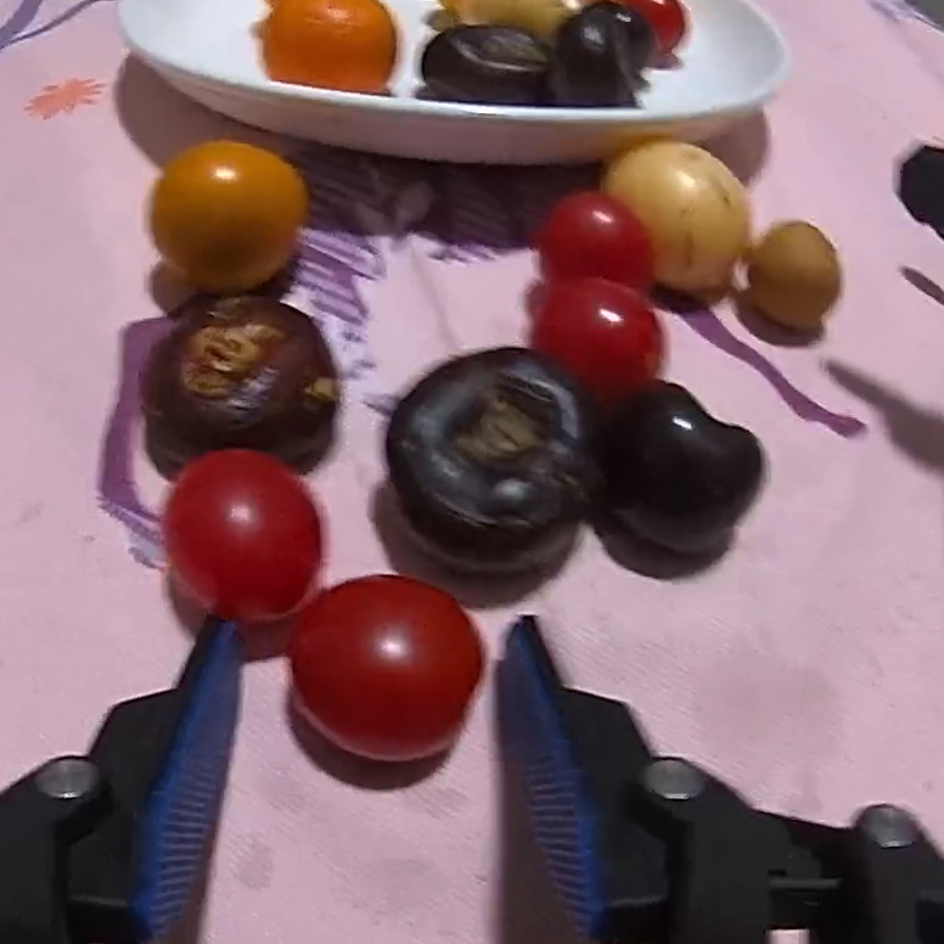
For an observer opposite the camera and looking at it, does the pale yellow fruit near (679, 213) appear to the left of the red cherry tomato near (387, 669)? -> yes
Would a person facing the camera see the dark plum to the left of the red cherry tomato near (387, 669)? -> yes
Working leftmost-first in the camera view, which should be grasped before the other, the dark plum or the orange fruit near (229, 215)? -> the orange fruit
If this photo were rotated 90 degrees counterclockwise, would the pale yellow fruit near (679, 213) end up below or above the orange fruit near (229, 215)? -> above
